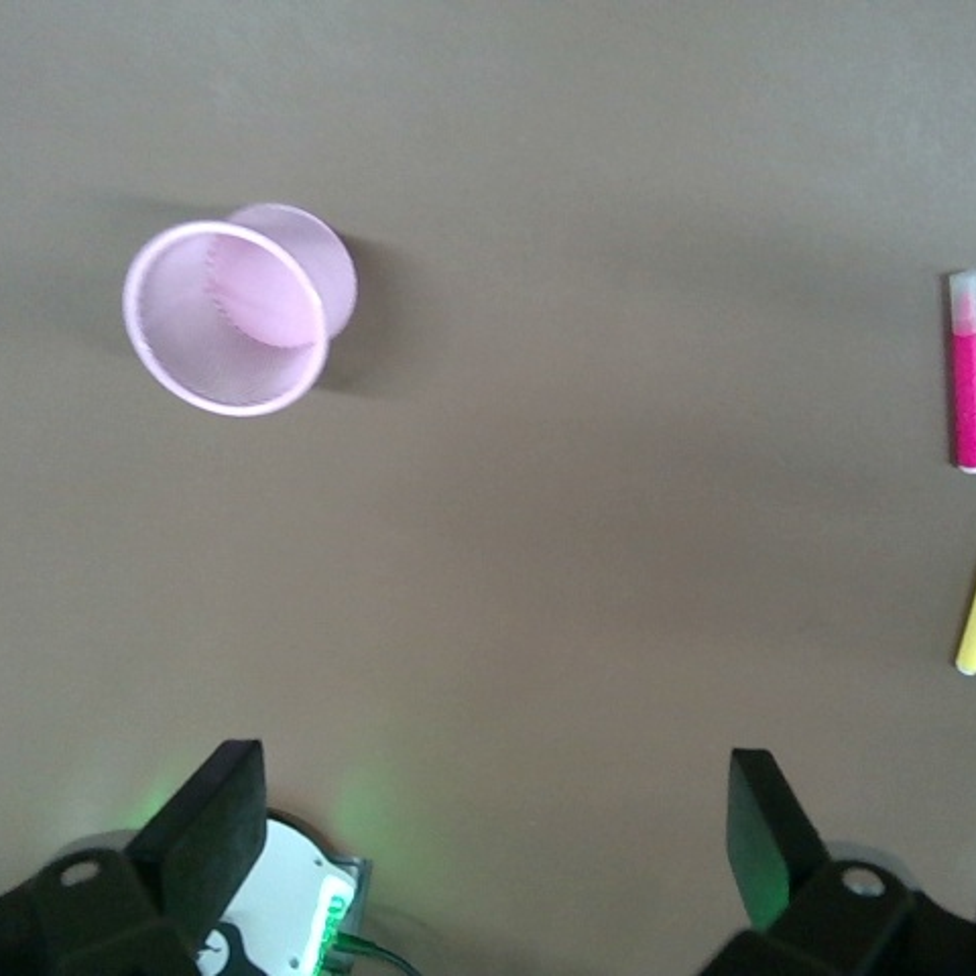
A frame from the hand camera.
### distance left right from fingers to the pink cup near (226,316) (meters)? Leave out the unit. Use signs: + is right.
-0.173

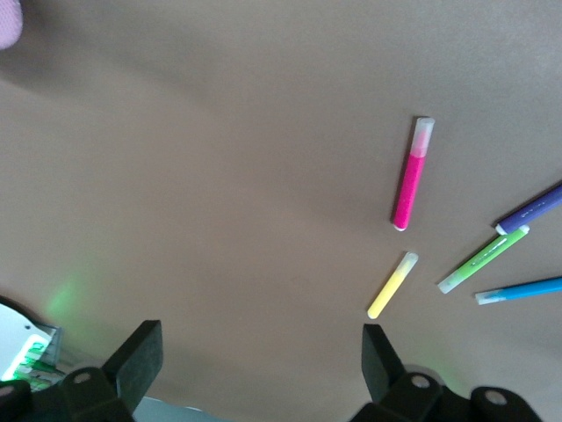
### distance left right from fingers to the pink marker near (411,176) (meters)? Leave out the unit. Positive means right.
+0.140

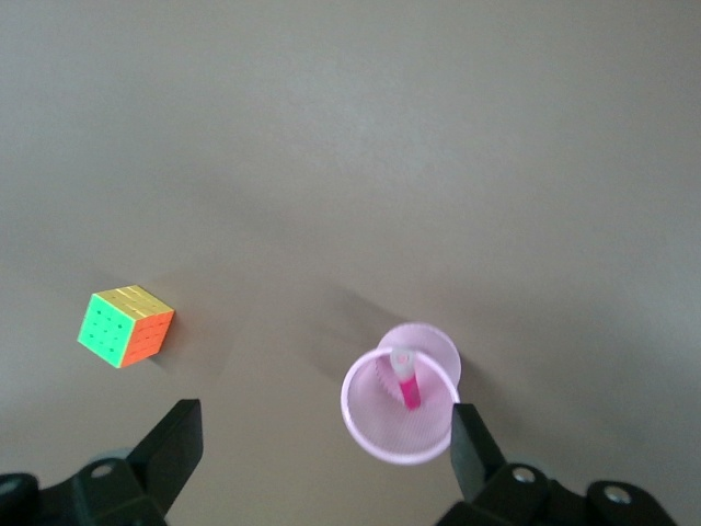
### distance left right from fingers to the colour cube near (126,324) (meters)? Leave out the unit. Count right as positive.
-0.222

